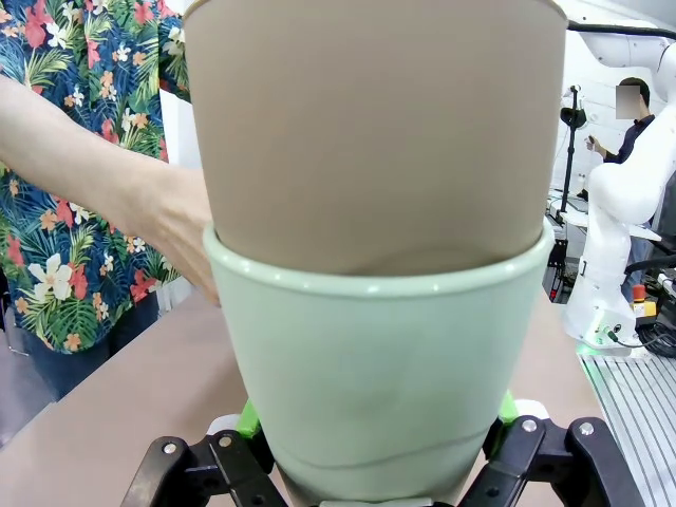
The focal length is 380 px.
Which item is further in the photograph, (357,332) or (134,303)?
(134,303)

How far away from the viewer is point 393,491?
88mm

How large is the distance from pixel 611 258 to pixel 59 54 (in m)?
1.06

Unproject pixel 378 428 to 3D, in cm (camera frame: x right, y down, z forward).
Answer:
(0.8, 3.6, 7.6)

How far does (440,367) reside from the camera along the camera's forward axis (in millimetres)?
70

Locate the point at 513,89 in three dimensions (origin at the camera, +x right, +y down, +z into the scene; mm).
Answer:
(28, -27, 53)

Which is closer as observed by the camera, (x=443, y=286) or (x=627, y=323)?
(x=443, y=286)

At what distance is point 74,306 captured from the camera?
48.1cm

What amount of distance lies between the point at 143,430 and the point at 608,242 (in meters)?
0.87

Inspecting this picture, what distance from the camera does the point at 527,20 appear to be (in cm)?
4.7

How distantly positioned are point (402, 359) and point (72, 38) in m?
0.60

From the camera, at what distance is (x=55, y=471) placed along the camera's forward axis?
24.1cm

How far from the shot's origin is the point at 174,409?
35.2 cm

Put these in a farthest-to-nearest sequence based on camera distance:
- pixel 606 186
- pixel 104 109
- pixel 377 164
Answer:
pixel 606 186 → pixel 104 109 → pixel 377 164

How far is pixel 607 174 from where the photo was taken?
0.64m

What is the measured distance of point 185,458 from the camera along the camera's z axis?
0.277ft

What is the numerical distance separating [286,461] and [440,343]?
0.184 ft

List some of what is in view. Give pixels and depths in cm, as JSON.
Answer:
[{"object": "stacked cups", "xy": [379, 264], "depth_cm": 6.4}]
